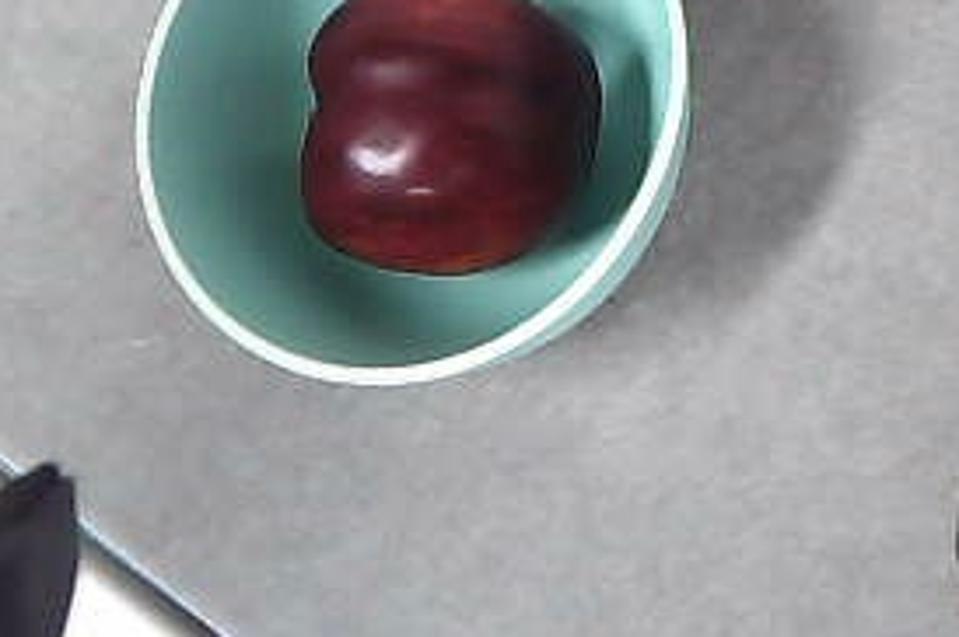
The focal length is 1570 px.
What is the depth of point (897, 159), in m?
0.34
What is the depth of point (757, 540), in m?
0.32
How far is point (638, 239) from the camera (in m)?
0.31
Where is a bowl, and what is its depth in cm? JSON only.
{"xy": [211, 176], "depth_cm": 34.7}
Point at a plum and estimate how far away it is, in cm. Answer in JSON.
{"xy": [446, 124], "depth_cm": 31.2}
